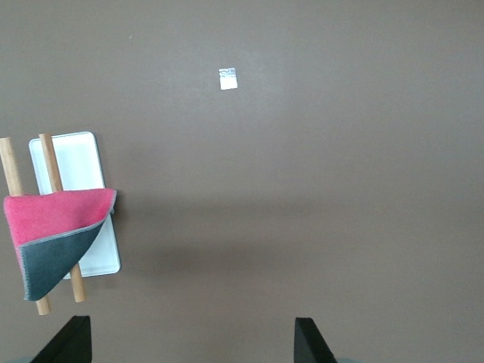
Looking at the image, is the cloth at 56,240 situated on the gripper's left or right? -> left
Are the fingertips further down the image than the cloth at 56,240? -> yes
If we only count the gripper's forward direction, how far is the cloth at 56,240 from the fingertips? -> 0.289 metres
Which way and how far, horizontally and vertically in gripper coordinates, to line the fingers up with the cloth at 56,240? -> left: 0.202 metres and down: 0.026 metres
